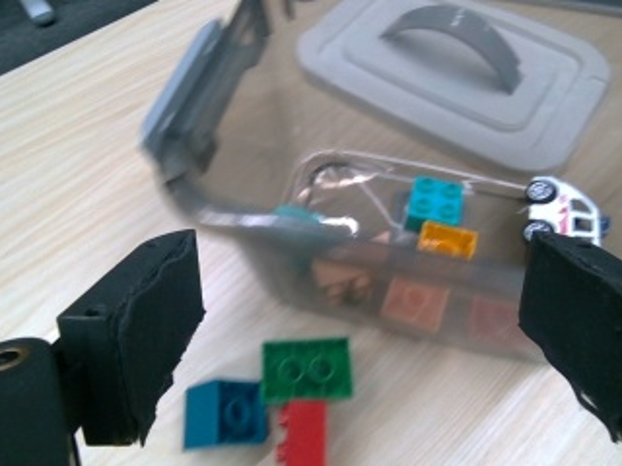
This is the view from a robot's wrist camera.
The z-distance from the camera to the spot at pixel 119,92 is 36.6 cm.
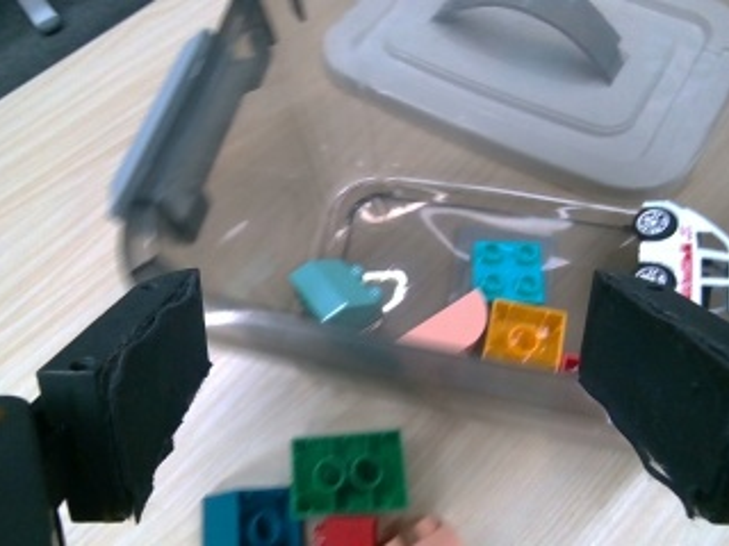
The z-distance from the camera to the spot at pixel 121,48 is 37.5 cm.
